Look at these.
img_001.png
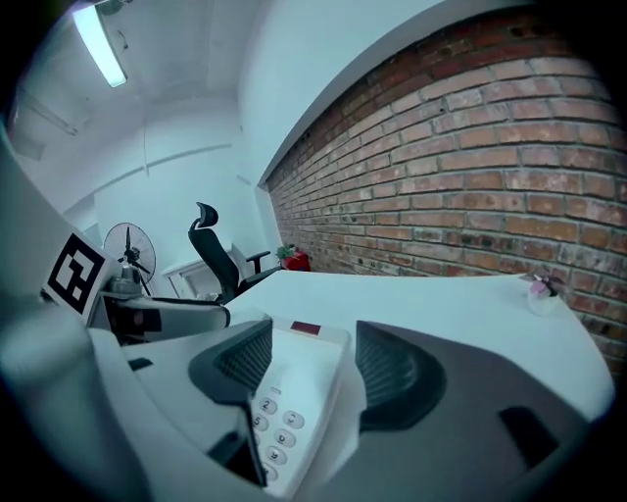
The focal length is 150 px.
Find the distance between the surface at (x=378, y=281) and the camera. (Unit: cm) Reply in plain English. The z-distance from the camera to the surface at (x=378, y=281) is 33.9cm.
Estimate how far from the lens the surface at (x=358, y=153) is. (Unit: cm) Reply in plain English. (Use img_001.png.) The distance from the camera to the surface at (x=358, y=153) is 56.9cm.
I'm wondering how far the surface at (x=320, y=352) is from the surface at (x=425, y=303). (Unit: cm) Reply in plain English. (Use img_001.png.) Straight-line distance, the surface at (x=425, y=303) to the surface at (x=320, y=352): 22.6cm.
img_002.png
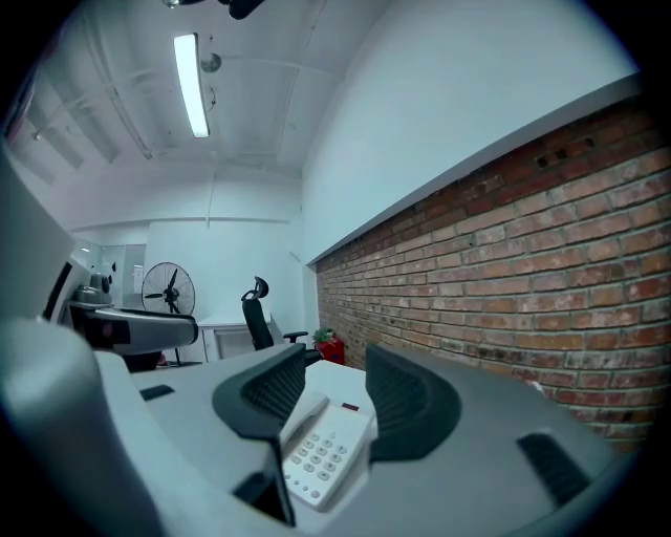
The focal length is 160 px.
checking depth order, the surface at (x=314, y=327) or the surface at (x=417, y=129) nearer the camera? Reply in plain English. Out of the surface at (x=314, y=327) and the surface at (x=417, y=129), closest to the camera is the surface at (x=417, y=129).
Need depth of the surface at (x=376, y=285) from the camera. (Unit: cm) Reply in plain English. From the viewpoint of this photo, the surface at (x=376, y=285) is 99.4cm away.
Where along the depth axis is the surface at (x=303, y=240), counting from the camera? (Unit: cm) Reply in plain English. From the viewpoint of this photo, the surface at (x=303, y=240) is 232.0cm away.
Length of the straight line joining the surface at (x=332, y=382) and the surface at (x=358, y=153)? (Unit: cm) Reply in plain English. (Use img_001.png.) Between the surface at (x=332, y=382) and the surface at (x=358, y=153), the distance is 73.4cm.
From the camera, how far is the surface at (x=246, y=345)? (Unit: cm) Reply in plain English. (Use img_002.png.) Along the camera's viewing axis, the surface at (x=246, y=345) is 182.4cm out.
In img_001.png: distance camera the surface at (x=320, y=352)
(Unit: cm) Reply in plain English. From the lens, the surface at (x=320, y=352) is about 13.1cm away.
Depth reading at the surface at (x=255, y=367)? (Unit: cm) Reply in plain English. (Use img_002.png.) In camera coordinates, the surface at (x=255, y=367) has a depth of 6.3cm.
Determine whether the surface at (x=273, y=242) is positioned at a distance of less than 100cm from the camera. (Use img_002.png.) No.
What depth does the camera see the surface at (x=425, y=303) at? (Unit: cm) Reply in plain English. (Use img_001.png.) Seen from the camera, the surface at (x=425, y=303) lies at a depth of 22.9cm.
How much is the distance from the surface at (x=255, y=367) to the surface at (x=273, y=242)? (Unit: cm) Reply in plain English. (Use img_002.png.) The distance of the surface at (x=255, y=367) from the surface at (x=273, y=242) is about 235.4cm.
